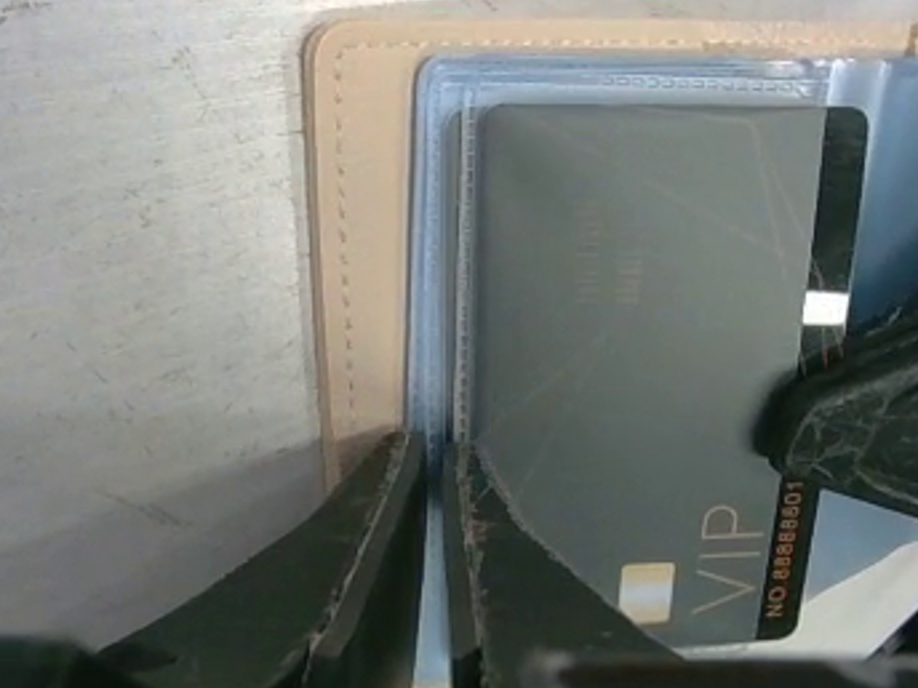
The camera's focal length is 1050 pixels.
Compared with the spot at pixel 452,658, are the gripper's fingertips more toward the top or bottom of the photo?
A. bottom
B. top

B. top

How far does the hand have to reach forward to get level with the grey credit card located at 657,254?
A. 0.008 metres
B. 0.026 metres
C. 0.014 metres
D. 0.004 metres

B. 0.026 metres

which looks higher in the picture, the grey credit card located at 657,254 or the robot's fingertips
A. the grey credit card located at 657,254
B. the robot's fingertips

A. the grey credit card located at 657,254

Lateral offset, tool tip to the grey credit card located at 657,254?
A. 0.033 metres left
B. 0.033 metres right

B. 0.033 metres right

